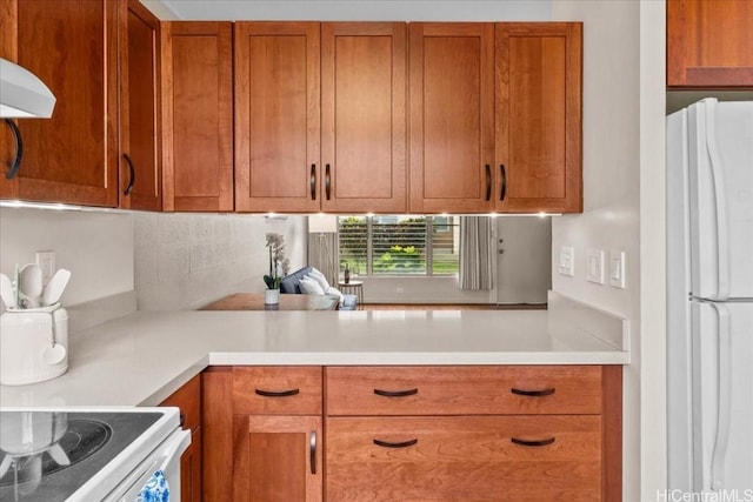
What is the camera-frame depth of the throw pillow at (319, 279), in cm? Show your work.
Edges: (310, 269), (329, 287)
Physical size parallel to the image plane: about 31.8 cm
Size in the image = sqrt((329 - 310)^2 + (287 - 269)^2) = 26 px
Focal length: about 530 px
Distance = focal length * physical size / size in the image = 530 * 31.8 / 26 = 648.2 cm
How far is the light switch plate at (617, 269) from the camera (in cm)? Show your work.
Edges: (618, 250), (617, 288)
Physical size parallel to the image plane: about 12.3 cm
Size in the image = sqrt((618 - 617)^2 + (288 - 250)^2) = 38 px
Distance = focal length * physical size / size in the image = 530 * 12.3 / 38 = 171.6 cm
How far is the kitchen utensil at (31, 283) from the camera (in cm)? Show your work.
Edges: (32, 263), (31, 308)
Physical size parallel to the image plane: about 13.5 cm
Size in the image = sqrt((32 - 31)^2 + (308 - 263)^2) = 45 px
Distance = focal length * physical size / size in the image = 530 * 13.5 / 45 = 159.0 cm
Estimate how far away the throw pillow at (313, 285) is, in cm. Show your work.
Edges: (300, 289), (323, 289)
Physical size parallel to the image plane: about 24.2 cm
Size in the image = 323 - 300 = 23 px
Distance = focal length * physical size / size in the image = 530 * 24.2 / 23 = 557.7 cm
